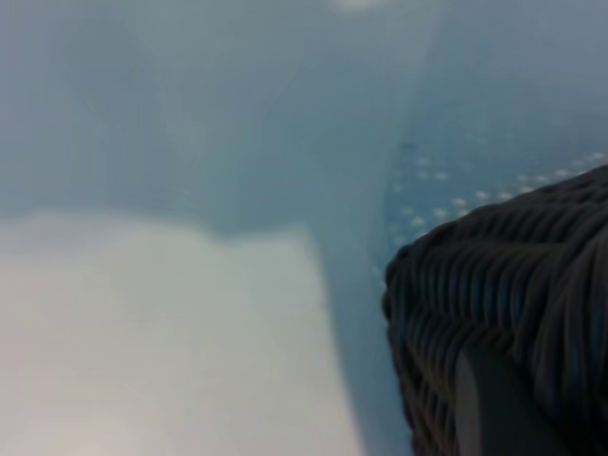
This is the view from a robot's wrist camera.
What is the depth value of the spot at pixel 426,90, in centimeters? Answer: Roughly 21 centimeters.
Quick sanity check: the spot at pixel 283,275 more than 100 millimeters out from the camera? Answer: Yes.
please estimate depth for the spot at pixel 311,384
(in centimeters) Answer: Roughly 20 centimeters.
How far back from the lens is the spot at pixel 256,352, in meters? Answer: Roughly 0.19 meters.
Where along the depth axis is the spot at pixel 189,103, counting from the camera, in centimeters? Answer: Roughly 17 centimeters.
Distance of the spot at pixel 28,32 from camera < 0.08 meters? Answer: No.
